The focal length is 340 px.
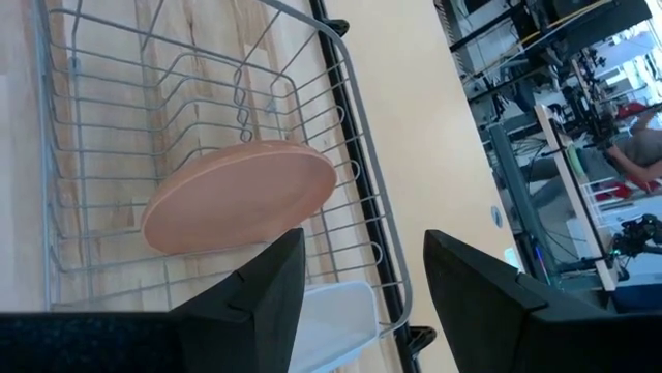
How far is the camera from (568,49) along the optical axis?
2236 millimetres

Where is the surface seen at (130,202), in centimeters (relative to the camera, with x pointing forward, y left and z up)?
(33.4, 20.5, -1.4)

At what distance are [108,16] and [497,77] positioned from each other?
3049mm

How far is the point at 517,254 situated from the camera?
3.714 ft

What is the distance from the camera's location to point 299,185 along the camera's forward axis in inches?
13.09

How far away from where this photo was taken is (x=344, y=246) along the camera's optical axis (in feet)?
1.743

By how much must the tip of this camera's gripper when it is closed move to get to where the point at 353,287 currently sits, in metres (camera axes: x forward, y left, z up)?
(0.198, -0.006, -0.072)

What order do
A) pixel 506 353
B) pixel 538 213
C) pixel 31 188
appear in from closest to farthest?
1. pixel 506 353
2. pixel 31 188
3. pixel 538 213

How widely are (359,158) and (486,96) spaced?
2.552 m

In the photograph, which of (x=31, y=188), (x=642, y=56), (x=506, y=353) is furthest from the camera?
(x=642, y=56)

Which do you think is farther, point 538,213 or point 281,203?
point 538,213

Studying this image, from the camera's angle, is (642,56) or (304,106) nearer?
(304,106)

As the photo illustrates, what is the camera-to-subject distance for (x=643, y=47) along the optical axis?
3243 mm

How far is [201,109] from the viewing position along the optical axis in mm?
426

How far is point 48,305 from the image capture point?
26.7 cm

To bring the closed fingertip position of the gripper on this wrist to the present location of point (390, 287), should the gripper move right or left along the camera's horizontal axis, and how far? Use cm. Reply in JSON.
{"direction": "right", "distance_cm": 8.2}

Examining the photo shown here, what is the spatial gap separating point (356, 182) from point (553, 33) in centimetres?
231.7

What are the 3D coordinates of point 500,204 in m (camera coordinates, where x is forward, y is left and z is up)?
(1.154, -0.571, -0.054)

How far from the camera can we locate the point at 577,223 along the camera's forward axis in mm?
2080

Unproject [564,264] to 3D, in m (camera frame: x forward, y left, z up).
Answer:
(2.279, -1.574, -0.519)

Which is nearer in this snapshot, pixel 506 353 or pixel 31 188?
pixel 506 353

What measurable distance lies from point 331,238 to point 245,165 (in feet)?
0.884

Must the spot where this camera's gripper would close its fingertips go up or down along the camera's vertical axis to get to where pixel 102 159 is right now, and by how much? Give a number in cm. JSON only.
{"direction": "up", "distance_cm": 4.8}

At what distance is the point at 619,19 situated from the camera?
205.9 centimetres

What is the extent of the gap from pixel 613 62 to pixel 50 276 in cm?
455.2

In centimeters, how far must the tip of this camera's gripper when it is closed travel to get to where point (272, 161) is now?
18.6

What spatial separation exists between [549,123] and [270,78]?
2.192 m
